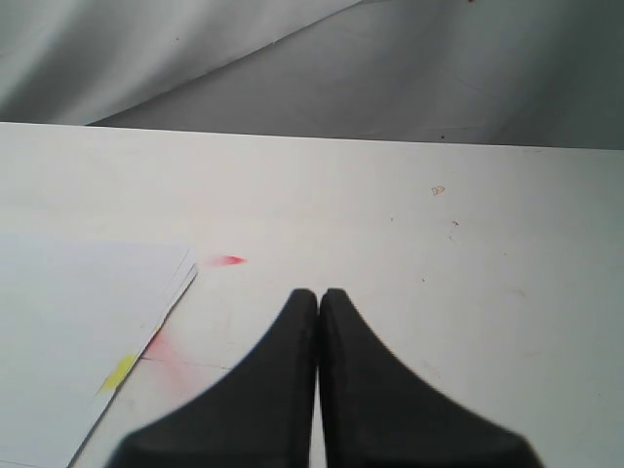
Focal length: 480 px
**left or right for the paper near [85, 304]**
Left

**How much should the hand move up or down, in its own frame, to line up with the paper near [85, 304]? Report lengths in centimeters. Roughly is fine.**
14 centimeters down

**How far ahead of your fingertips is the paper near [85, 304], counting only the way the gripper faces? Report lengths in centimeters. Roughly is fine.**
26 centimeters

